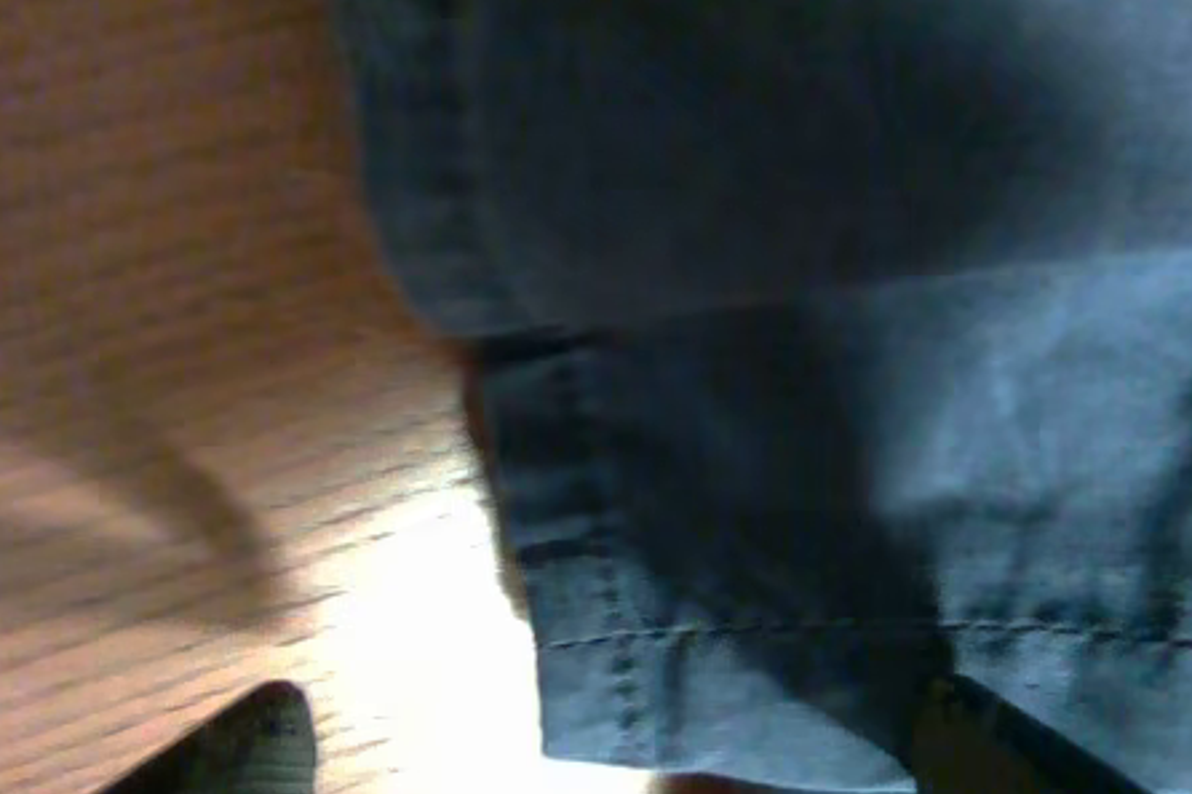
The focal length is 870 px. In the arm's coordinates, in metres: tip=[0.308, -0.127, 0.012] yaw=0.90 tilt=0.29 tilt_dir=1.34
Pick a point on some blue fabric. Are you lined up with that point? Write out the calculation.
Blue fabric: at (928, 236)
Spot straight below the gripper: (577, 639)
Error right in the image ≈ 0.041 m
Error up in the image ≈ 0.051 m
Image right, in the arm's axes = (cos(yaw), sin(yaw)) = (cos(0.90), sin(0.90)) = (0.622, 0.783)
Image up, in the arm's axes = (-sin(yaw), cos(yaw)) = (-0.783, 0.622)
Move = error right × image right + error up × image up = 0.041 × (0.622, 0.783) + 0.051 × (-0.783, 0.622) = (-0.014, 0.064) m
Target = tip + move = (0.308, -0.127) + (-0.014, 0.064) = (0.294, -0.063) m
Distance to move = √((-0.014)² + 0.064²) = 0.066 m
Lined up (within 0.02 m)? 0.066 ≥ 0.02, so no
